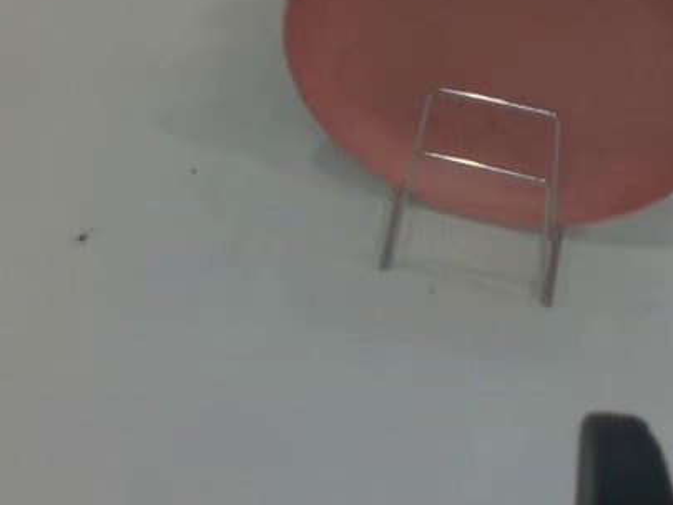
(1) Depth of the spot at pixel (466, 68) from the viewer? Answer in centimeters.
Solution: Approx. 46.5 cm.
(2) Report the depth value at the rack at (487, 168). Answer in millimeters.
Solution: Approx. 506 mm.
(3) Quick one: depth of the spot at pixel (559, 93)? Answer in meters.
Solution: Approx. 0.460 m.
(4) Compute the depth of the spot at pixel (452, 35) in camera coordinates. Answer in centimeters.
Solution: Approx. 44.8 cm.
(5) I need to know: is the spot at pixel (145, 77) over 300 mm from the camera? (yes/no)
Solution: Yes.
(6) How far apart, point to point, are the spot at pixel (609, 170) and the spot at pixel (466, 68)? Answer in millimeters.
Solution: Approx. 87 mm.
